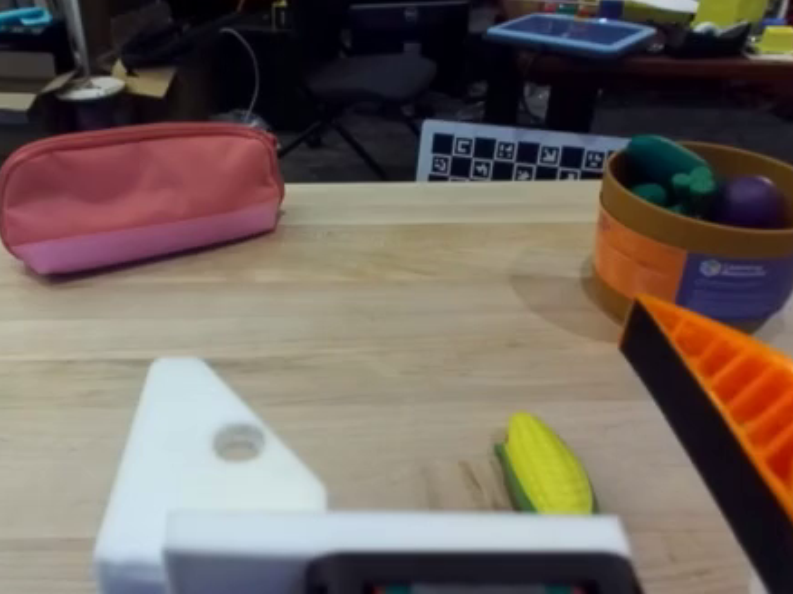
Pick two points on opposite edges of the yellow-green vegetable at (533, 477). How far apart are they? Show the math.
Real size ≈ 3.9 cm
Opposite edges: (510, 495), (571, 449)
Size in pixels = √((571 - 510)² + (495 - 449)²) = 76 px
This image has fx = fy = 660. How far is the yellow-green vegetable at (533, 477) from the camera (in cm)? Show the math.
Distance from the camera = focal length × real size / size in pixels = 660 × 3.9 / 76 = 33.9 cm
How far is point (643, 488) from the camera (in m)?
0.356
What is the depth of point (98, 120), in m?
3.005
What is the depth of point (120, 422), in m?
0.400
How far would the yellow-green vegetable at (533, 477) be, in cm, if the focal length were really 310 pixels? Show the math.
Distance from the camera = focal length × real size / size in pixels = 310 × 3.9 / 76 = 15.9 cm
